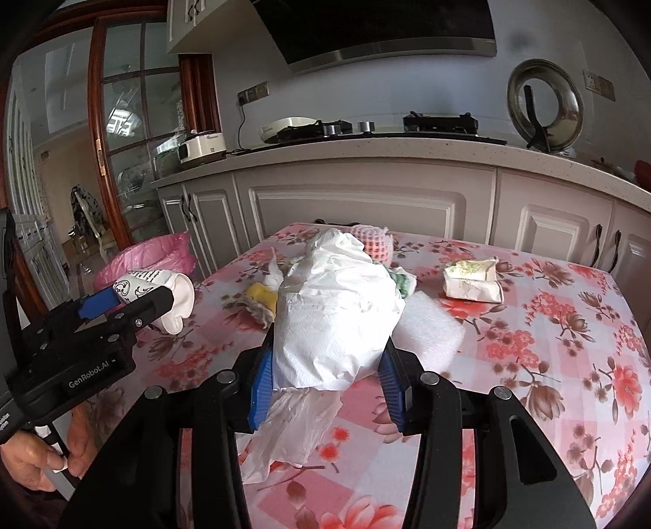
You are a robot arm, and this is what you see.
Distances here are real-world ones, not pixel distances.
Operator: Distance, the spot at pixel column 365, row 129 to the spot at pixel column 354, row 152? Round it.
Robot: approx. 0.13 m
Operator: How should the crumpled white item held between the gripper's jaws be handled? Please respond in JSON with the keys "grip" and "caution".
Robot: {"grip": "gentle and even pressure from both sides", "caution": "avoid squeezing hard or pulling sharply, as the thin material may tear"}
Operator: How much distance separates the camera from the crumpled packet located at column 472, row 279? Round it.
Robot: approx. 0.30 m
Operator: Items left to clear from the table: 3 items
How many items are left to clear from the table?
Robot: There are 3 items left to clear from the table.
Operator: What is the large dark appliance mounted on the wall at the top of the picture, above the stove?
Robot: It appears to be a range hood.
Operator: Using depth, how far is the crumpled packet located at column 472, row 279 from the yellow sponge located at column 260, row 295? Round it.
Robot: approx. 0.27 m
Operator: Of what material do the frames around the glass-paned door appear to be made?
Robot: The door frames appear to be made of reddish-brown wood.
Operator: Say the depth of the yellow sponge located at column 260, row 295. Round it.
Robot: approx. 0.29 m
